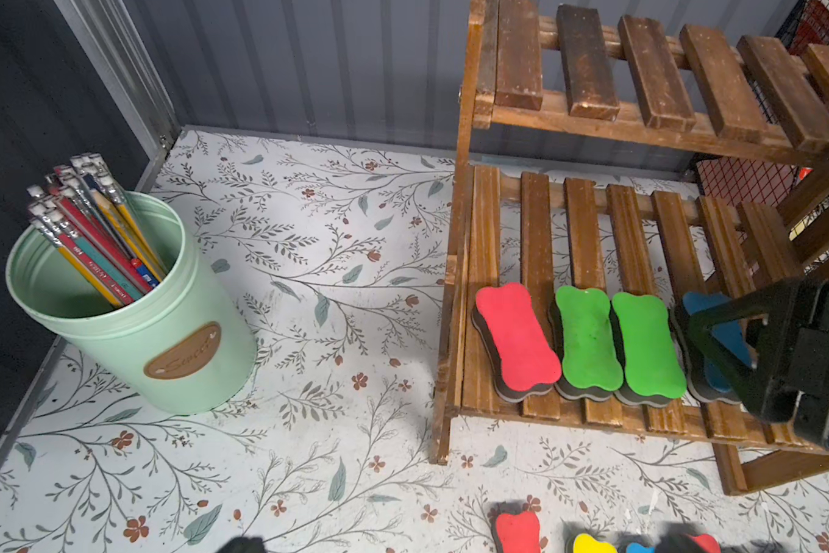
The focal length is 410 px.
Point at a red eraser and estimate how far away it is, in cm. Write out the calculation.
Pixel: (515, 334)
Opposite edges: (497, 287), (534, 394)
Apparent size = sqrt((534 - 497)^2 + (394 - 287)^2) = 113 px
True size ≈ 7.0 cm
Distance from the camera = focal length * true size / apparent size = 410 * 7.0 / 113 = 25.4 cm
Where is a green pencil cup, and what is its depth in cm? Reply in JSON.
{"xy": [136, 313], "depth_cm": 26.1}
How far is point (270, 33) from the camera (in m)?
0.502
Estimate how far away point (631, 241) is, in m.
0.331
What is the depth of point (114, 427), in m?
0.367
